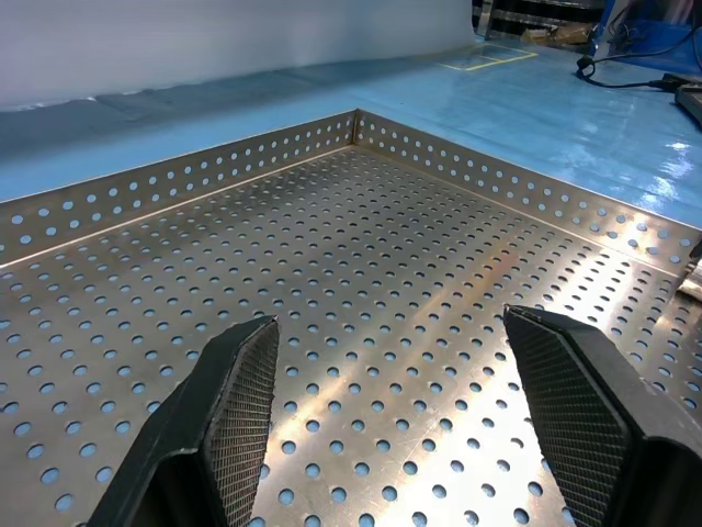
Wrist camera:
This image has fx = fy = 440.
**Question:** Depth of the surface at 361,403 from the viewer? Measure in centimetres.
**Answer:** 20.8 cm

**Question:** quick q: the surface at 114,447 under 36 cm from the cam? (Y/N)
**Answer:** Y

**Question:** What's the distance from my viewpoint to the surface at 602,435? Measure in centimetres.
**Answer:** 6.5 cm

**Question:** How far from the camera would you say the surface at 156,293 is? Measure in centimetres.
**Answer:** 25.1 cm

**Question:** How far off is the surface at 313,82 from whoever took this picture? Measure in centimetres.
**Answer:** 65.4 cm

